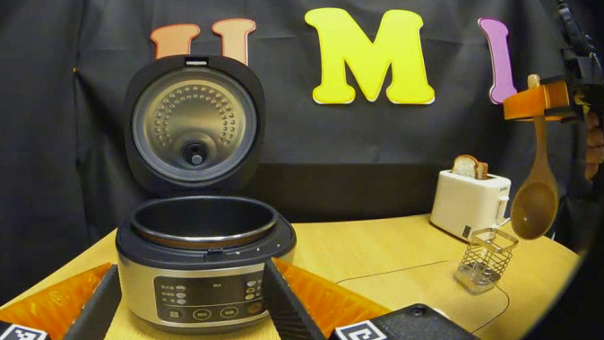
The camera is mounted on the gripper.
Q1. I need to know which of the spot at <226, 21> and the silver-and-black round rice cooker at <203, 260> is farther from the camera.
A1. Farther: the spot at <226, 21>

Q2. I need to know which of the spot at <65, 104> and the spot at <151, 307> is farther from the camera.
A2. Farther: the spot at <65, 104>

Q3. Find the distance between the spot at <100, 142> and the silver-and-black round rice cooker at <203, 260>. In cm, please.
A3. I get 69 cm.

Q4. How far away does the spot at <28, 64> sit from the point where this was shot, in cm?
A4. Its depth is about 47 cm.

